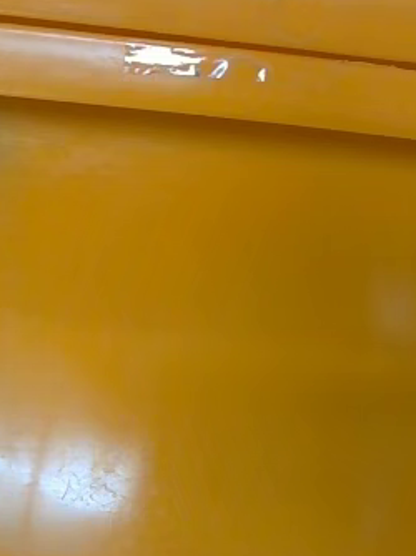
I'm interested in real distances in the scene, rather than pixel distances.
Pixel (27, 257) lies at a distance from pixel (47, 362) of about 4 centimetres.
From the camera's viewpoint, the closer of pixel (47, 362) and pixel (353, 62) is pixel (353, 62).
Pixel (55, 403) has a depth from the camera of 24 centimetres.
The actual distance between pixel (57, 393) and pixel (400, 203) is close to 14 centimetres.
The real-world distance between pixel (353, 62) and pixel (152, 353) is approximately 13 centimetres.
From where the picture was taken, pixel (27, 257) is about 23 centimetres away.
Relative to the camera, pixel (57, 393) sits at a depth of 24 centimetres.
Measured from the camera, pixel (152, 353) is 24 centimetres away.
